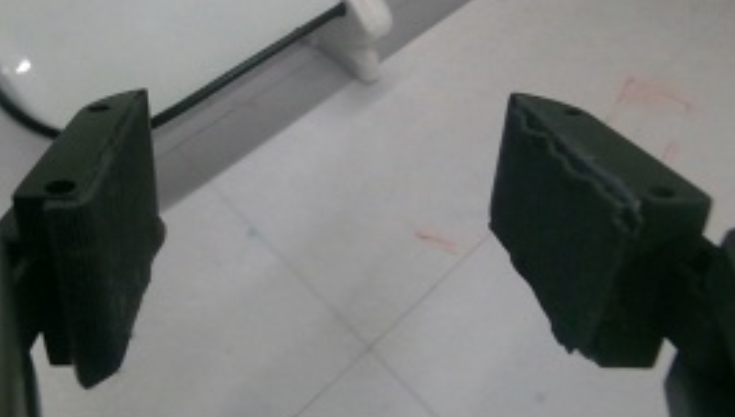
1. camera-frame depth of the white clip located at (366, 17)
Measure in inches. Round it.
8 in.
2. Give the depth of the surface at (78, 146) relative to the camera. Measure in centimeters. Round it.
9 cm.
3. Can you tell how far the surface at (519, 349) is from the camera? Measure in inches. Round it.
7 in.
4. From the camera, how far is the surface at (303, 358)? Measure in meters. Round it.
0.17 m.
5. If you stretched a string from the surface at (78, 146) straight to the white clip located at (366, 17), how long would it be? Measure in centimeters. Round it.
13 cm.
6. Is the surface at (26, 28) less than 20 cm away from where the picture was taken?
Yes.
